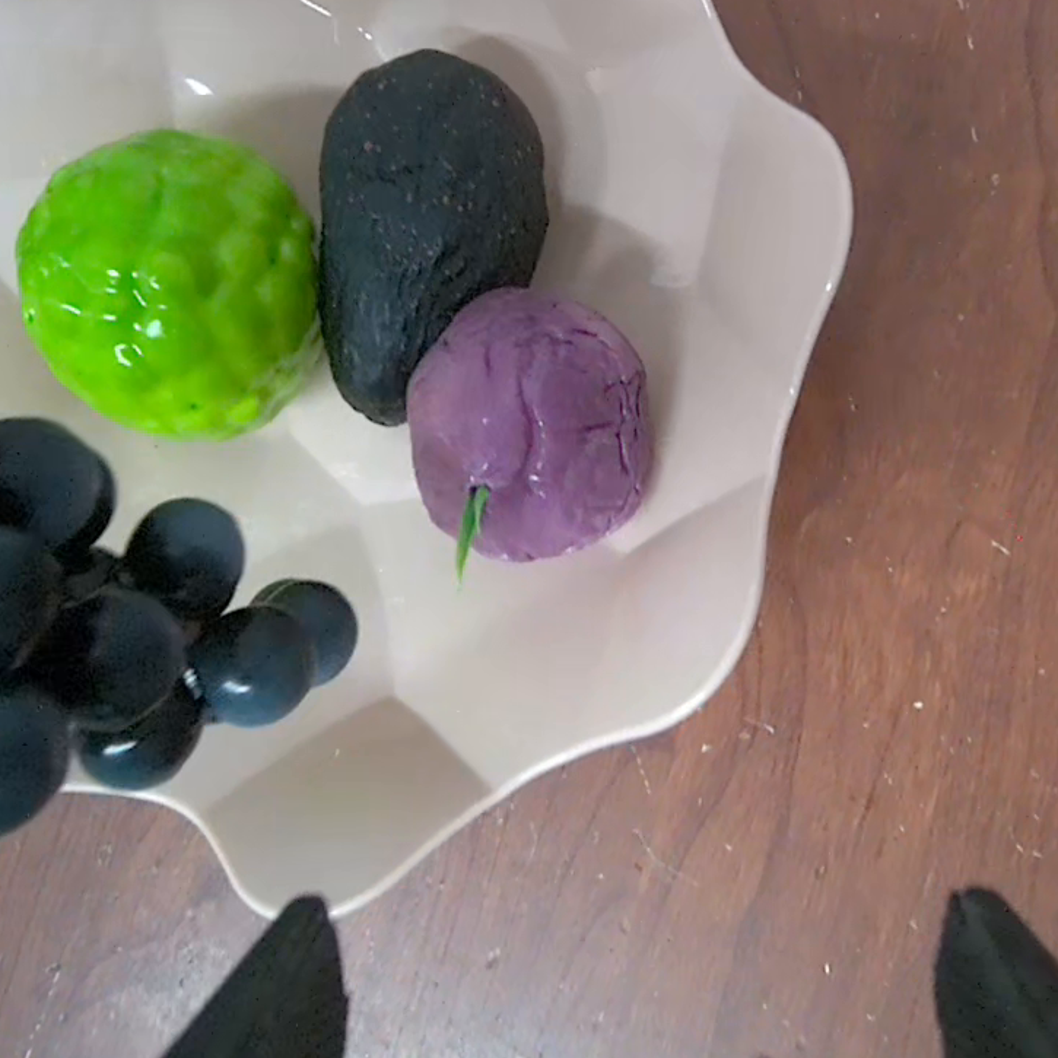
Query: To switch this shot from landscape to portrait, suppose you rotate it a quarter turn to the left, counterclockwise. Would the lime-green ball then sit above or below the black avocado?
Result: Below.
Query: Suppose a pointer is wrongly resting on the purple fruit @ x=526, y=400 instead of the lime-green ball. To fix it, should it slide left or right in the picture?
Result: Left.
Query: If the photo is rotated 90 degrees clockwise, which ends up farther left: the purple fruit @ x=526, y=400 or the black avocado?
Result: The purple fruit.
